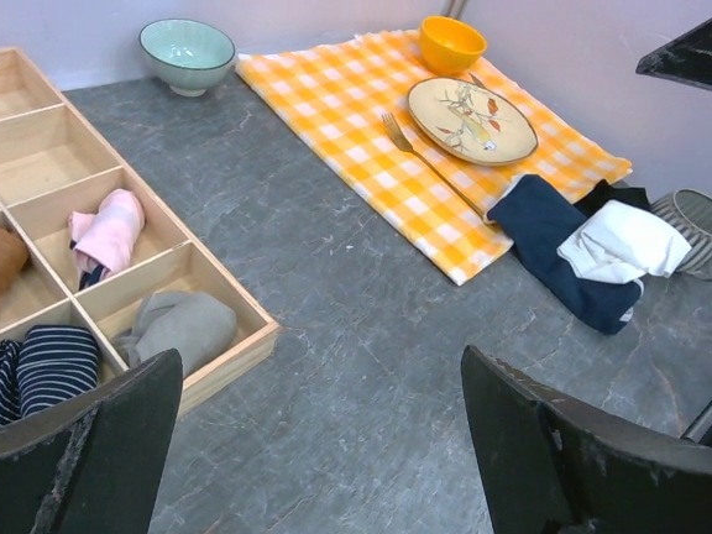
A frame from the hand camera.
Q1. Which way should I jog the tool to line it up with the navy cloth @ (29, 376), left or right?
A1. Left!

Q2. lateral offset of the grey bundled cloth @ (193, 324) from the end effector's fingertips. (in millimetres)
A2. It comes to 98 millimetres to the left.

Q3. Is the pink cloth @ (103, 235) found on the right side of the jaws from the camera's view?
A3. No.

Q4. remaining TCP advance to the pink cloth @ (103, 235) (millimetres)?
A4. Around 219 millimetres forward.

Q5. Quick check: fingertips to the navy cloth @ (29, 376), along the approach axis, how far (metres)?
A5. Approximately 0.09 metres.

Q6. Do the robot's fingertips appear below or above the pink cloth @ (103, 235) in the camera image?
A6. In the camera image, the robot's fingertips are below the pink cloth @ (103, 235).

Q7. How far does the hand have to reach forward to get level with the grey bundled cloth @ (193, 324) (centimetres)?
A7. 14 centimetres ahead.

